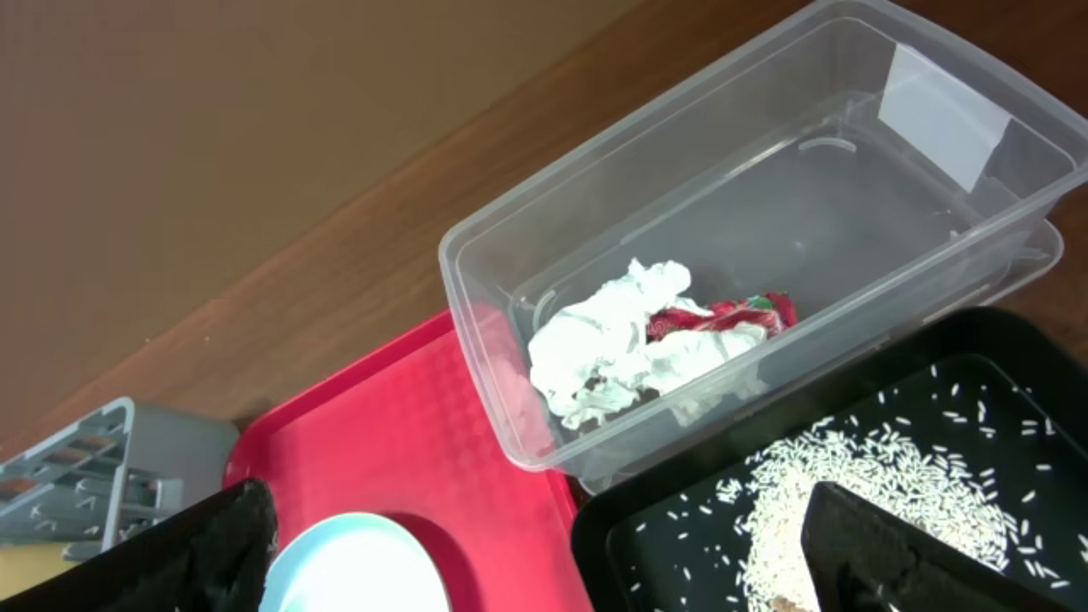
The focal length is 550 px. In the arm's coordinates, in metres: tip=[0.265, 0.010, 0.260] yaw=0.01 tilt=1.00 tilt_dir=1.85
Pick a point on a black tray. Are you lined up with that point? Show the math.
Black tray: pixel (983, 347)
Spot straight below the gripper: (725, 584)
Error right in the picture ≈ 0.159 m
Error up in the picture ≈ 0.116 m
Picture right, in the arm's axes = (cos(yaw), sin(yaw)) = (cos(0.01), sin(0.01)) = (1.000, 0.010)
Picture up, in the arm's axes = (-sin(yaw), cos(yaw)) = (-0.010, 1.000)
Move = error right · picture right + error up · picture up = 0.159 · (1.000, 0.010) + 0.116 · (-0.010, 1.000) = (0.158, 0.118) m
New position = tip + move = (0.265, 0.010) + (0.158, 0.118) = (0.423, 0.128) m
Distance to move = √(0.158² + 0.118²) = 0.197 m
Lined up (within 0.02 m)? 0.197 ≥ 0.02, so no
